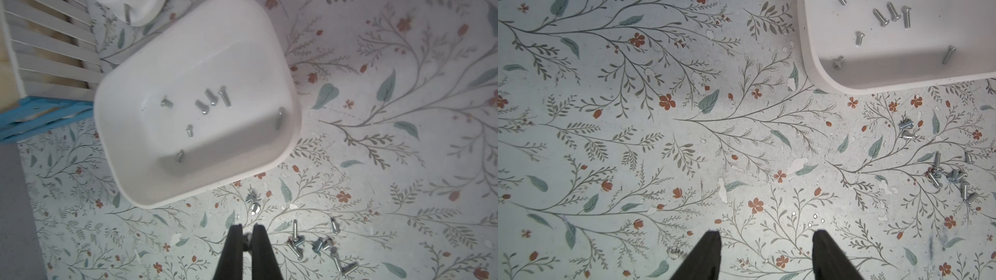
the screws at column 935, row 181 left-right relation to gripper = right
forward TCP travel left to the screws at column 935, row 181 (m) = 0.151
